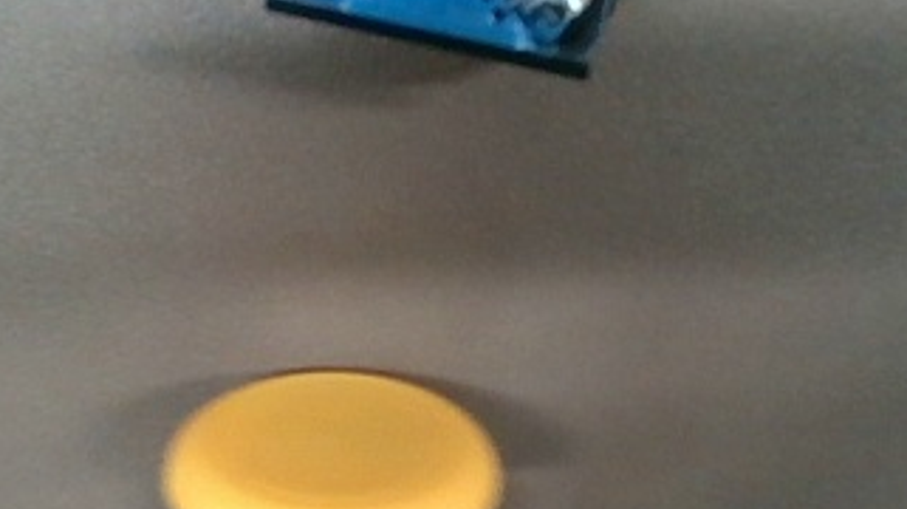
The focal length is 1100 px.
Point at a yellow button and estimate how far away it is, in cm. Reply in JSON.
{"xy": [340, 479], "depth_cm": 11.9}
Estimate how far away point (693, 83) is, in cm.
13.3
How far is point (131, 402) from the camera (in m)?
0.148
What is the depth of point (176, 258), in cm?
14.0
